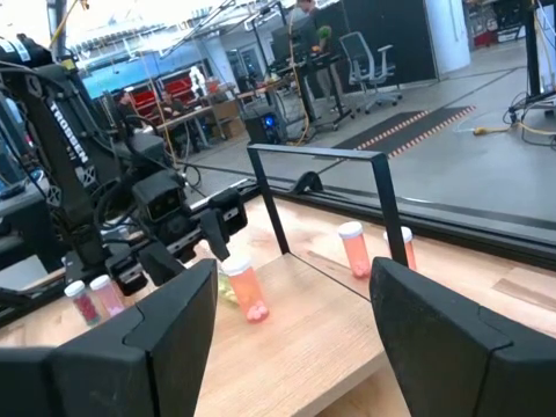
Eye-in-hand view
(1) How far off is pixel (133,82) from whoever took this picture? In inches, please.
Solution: about 167.6 inches
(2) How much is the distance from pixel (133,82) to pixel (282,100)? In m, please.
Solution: about 1.756 metres
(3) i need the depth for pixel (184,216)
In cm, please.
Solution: about 46.9 centimetres
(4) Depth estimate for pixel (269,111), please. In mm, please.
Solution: about 4302 millimetres
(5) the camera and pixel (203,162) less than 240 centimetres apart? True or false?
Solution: false
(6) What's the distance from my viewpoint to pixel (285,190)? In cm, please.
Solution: about 77.5 centimetres
